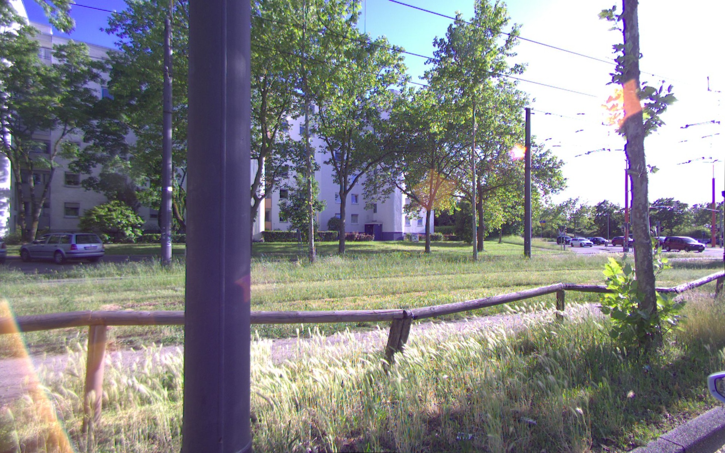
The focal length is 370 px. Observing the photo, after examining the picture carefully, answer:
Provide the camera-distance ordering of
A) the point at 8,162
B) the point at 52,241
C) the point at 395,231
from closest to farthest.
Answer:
the point at 52,241
the point at 8,162
the point at 395,231

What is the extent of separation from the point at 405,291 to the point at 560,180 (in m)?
30.8

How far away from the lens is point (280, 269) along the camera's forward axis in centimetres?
1200

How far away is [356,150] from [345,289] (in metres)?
21.2

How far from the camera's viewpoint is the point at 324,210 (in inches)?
1983

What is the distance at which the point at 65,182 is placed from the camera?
34662mm

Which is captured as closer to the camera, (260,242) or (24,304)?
(24,304)

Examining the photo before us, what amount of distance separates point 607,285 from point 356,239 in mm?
37146

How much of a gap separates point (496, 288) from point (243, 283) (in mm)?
6330

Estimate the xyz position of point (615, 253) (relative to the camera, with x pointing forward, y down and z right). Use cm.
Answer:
(432, 27, 291)

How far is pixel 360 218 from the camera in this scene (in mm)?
53828

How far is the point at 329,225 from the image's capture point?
48229mm

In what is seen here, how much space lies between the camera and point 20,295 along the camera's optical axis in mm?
7663

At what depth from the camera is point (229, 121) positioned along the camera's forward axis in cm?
185

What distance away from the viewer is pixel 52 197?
34.0 metres

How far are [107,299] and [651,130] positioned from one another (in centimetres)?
920

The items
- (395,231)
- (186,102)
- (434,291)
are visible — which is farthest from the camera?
(395,231)

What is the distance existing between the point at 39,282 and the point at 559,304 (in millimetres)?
11816

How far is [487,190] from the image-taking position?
131 feet

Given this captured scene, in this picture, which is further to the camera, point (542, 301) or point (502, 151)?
point (502, 151)

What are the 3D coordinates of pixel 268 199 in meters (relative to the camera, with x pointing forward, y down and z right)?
(45.79, -3.51, -11.95)

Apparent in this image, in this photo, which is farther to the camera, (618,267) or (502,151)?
(502,151)

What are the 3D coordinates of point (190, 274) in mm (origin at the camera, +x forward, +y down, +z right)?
(10506, 1232, -4940)
